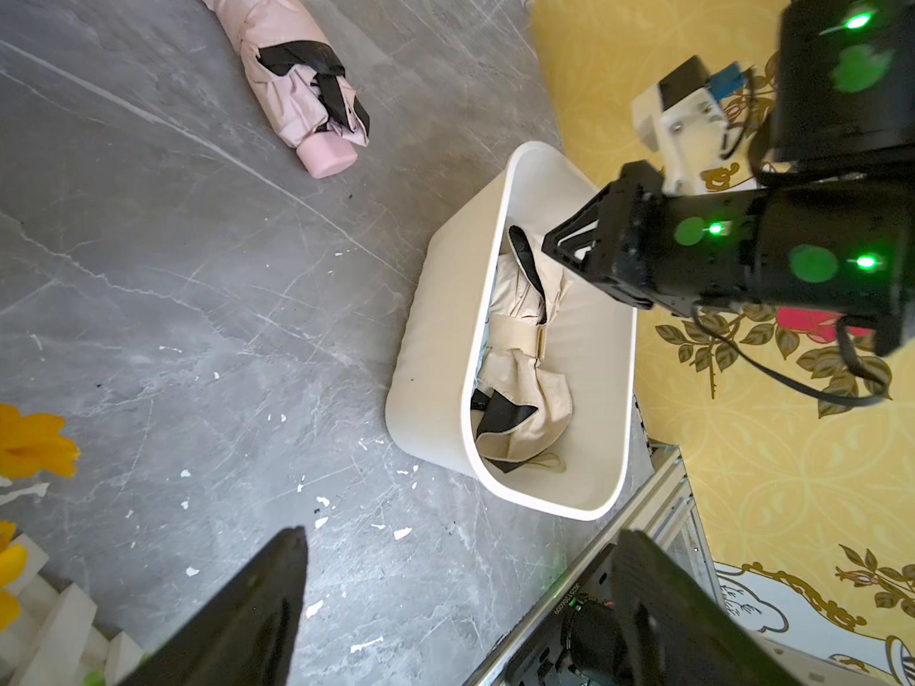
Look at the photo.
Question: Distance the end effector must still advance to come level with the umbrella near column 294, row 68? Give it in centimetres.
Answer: 27 centimetres.

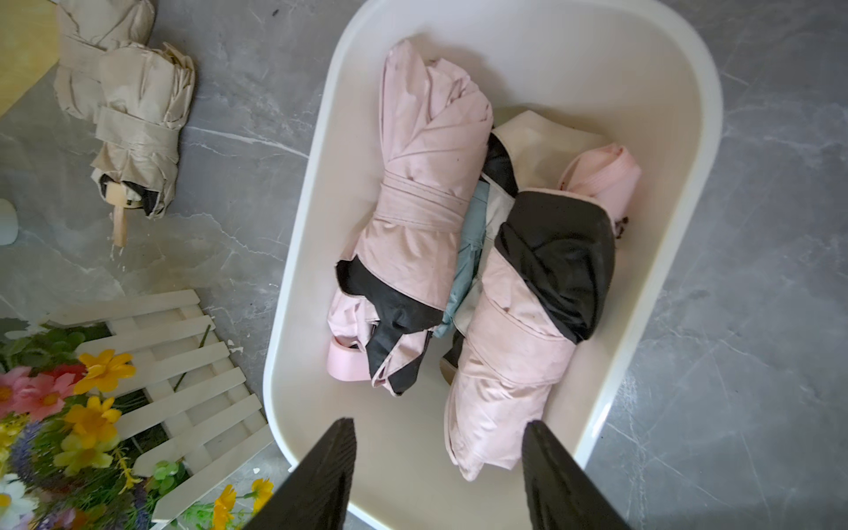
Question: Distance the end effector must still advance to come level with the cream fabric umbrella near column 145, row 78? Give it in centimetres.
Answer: 29 centimetres.

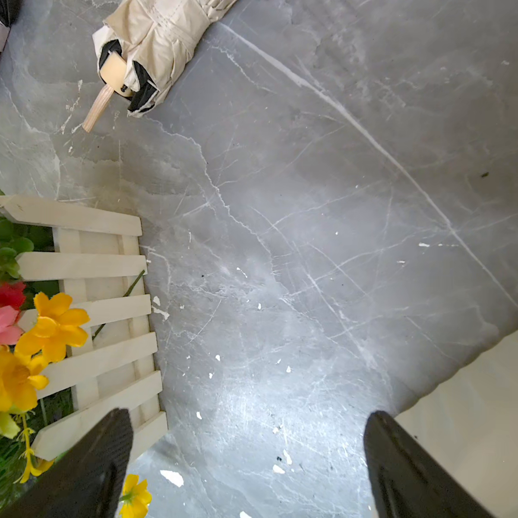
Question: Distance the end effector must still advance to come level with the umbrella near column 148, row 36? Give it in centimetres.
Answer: 22 centimetres.

